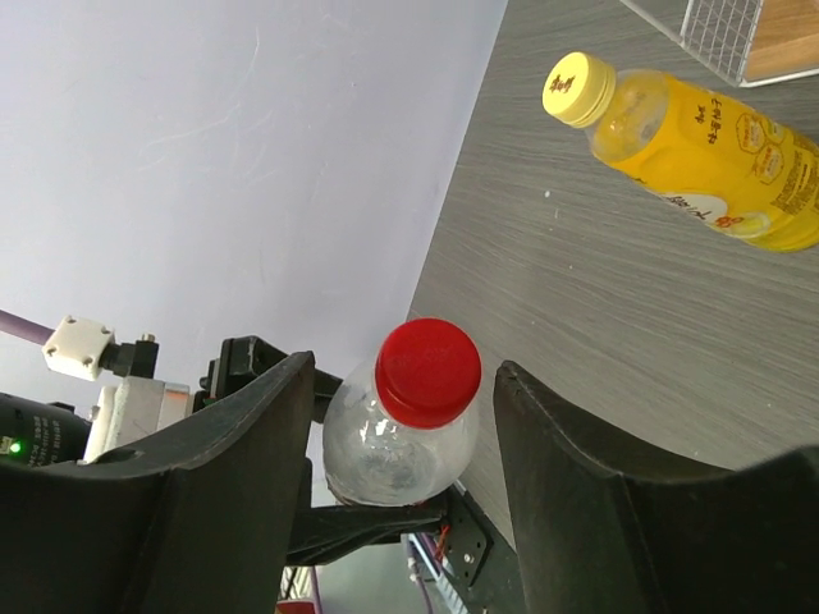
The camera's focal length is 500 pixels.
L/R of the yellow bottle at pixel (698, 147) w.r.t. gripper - Right
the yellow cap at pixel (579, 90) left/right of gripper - Right
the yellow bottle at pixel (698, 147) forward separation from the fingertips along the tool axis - 0.136 m
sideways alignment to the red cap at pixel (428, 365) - Right by 0.007 m
